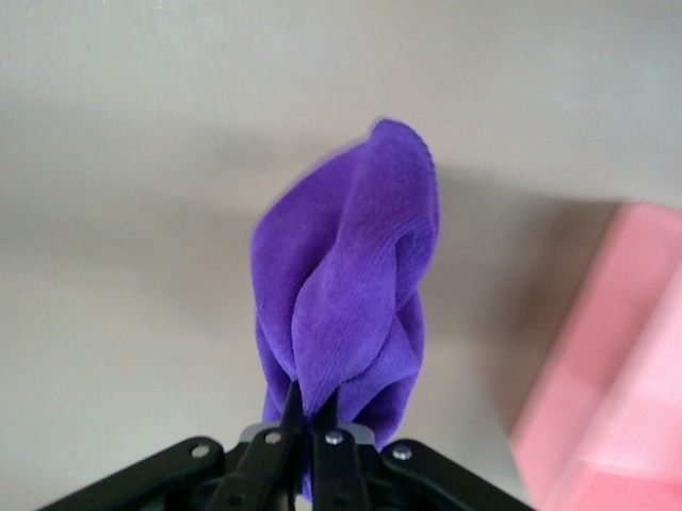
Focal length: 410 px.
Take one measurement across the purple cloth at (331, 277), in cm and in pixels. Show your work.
Physical span ~ 6.6 cm
Opposite edges: (252, 268), (416, 287)
Apparent span = sqrt((416 - 252)**2 + (287 - 268)**2) = 165 px
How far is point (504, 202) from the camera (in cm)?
36.8
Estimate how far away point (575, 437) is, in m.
0.356
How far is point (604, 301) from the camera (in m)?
0.364
